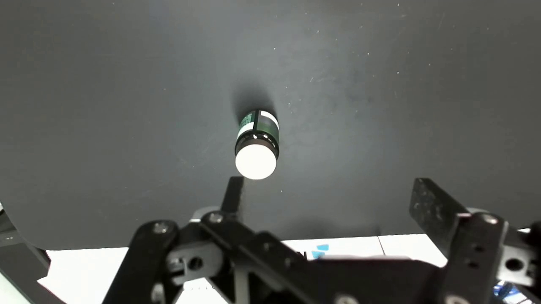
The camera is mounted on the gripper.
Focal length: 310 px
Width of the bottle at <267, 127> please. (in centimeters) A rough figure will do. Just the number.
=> 6
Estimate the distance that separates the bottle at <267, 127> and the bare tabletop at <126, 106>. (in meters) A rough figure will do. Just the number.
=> 0.24
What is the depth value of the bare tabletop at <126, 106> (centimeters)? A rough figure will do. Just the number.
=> 50
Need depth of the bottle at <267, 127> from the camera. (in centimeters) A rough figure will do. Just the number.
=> 45
